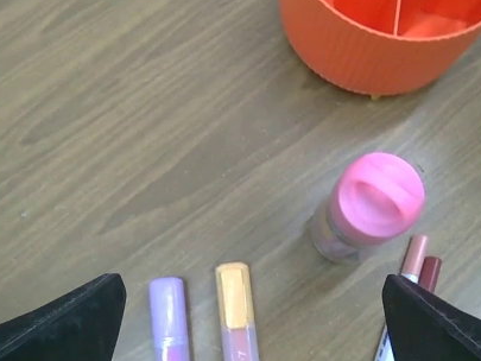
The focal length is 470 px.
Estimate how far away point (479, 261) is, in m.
0.340
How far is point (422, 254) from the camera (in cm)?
33.2
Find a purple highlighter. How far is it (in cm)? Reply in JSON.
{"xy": [166, 291], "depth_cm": 31.6}
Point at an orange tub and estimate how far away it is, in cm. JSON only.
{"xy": [383, 12], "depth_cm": 30.1}
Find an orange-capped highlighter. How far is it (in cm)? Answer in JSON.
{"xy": [233, 274], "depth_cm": 32.0}
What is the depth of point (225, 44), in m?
0.370
